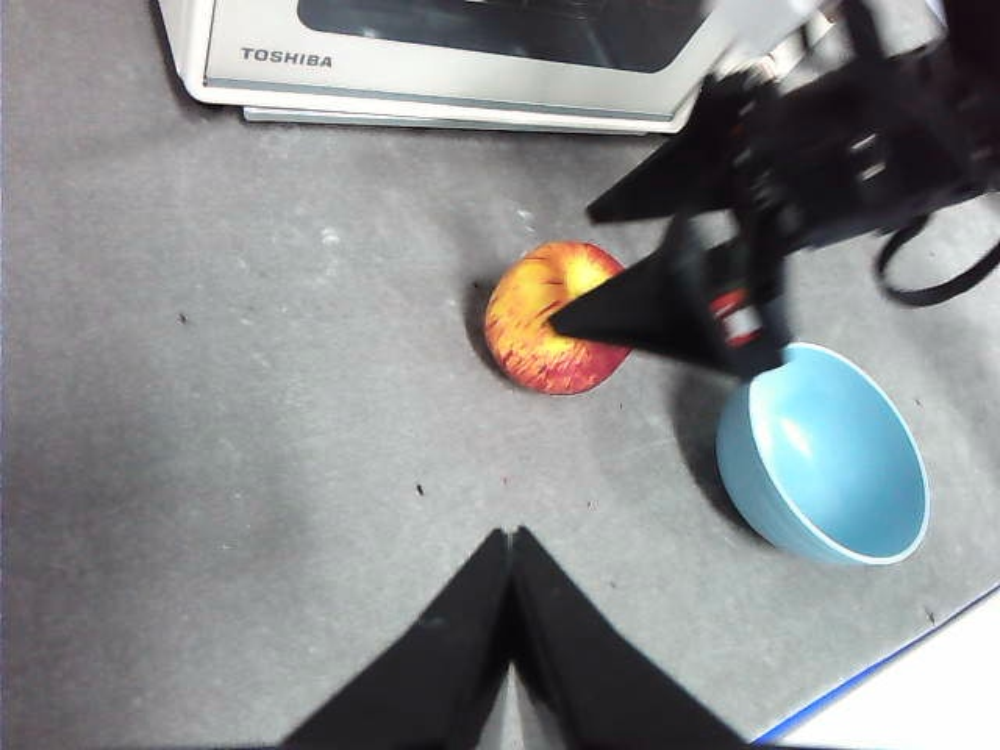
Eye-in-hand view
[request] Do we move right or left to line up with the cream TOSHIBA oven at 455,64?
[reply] left
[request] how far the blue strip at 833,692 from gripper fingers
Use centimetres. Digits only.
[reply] 32.9
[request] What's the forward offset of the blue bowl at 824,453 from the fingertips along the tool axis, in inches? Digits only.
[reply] 11.1
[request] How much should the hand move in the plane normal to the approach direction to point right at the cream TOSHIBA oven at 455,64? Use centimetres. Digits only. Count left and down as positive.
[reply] (3.0, -9.3)
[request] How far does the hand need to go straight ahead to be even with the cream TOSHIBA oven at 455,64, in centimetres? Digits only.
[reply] 29.7
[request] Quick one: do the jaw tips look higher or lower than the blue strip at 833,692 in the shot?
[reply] higher
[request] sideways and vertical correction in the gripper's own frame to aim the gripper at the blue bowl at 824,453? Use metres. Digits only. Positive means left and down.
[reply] (-0.187, 0.123)
